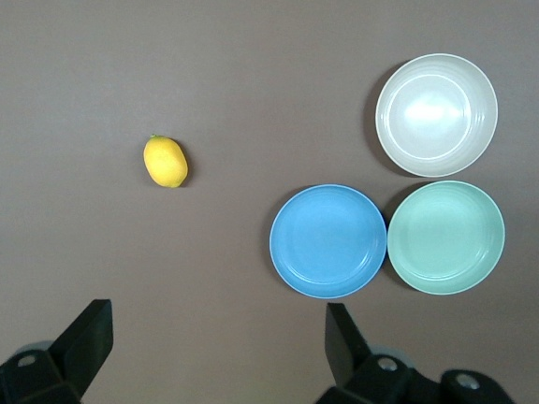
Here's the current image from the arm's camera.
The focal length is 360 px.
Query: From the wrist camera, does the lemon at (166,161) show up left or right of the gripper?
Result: Left
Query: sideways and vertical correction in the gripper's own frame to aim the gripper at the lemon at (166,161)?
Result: Left by 110 millimetres, up by 61 millimetres
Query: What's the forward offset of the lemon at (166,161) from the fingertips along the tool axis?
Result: 411 millimetres
